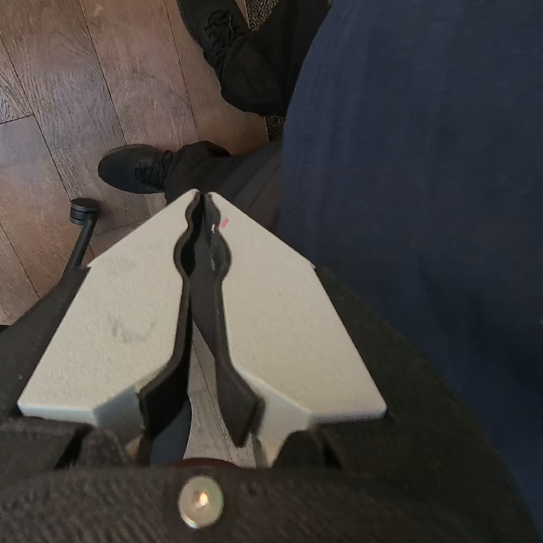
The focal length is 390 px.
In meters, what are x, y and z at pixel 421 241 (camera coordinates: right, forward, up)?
(0.041, 0.118, 0.010)

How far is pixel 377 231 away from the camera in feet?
0.425

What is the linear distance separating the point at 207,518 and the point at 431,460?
0.034 metres

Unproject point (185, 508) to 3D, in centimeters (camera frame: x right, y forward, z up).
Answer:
(-1.2, 5.3, -3.1)

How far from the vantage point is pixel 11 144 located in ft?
2.359

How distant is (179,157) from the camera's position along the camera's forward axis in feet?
2.248

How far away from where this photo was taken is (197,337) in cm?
114.3

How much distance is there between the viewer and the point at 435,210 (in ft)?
0.381

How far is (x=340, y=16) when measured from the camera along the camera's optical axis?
14.8 centimetres

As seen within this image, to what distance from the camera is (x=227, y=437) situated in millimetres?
1392

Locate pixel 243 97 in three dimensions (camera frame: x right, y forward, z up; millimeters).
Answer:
(-55, 667, 318)

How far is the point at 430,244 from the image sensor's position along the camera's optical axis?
0.118 metres

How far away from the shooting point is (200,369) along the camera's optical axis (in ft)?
3.950
